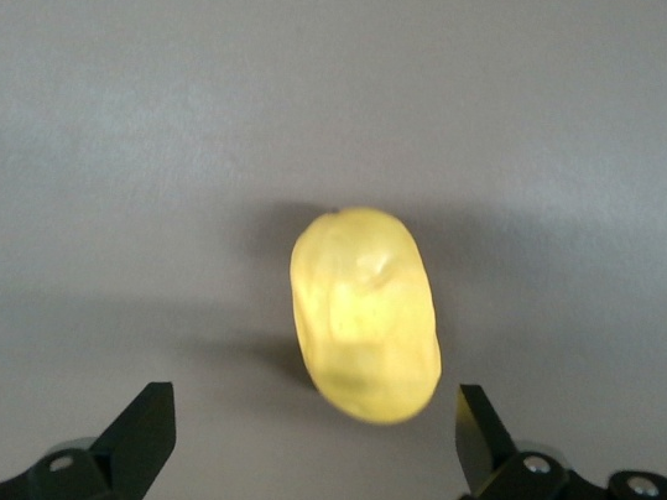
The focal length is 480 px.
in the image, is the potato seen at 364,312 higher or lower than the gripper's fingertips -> Higher
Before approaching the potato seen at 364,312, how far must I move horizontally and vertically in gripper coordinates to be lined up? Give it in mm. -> Right: 17 millimeters, then up: 34 millimeters
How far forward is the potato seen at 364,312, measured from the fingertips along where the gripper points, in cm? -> 0.8 centimeters
